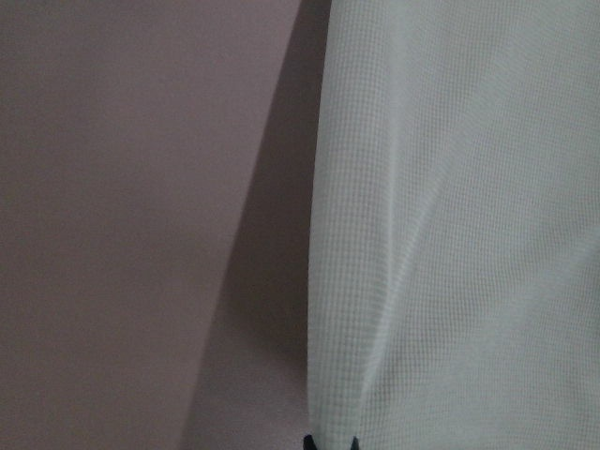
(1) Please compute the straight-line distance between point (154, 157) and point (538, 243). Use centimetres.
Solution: 20.3
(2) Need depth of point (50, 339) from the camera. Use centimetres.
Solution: 18.9
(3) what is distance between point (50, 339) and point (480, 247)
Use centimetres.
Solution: 20.8
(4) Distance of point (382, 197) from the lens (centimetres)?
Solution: 16.9
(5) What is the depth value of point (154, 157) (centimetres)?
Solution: 20.1
